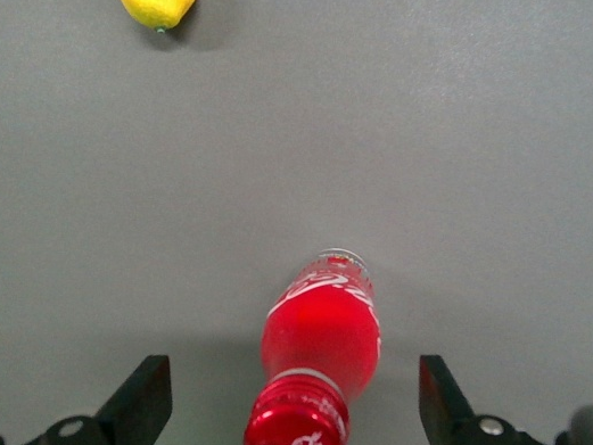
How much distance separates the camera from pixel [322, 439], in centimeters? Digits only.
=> 10.1
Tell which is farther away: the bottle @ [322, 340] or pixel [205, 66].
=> pixel [205, 66]
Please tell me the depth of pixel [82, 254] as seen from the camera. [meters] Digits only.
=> 0.313
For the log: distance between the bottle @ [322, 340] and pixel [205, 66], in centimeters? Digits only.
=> 21.6
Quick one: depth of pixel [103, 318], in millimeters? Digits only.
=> 315
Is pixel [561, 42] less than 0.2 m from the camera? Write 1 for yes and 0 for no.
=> 0
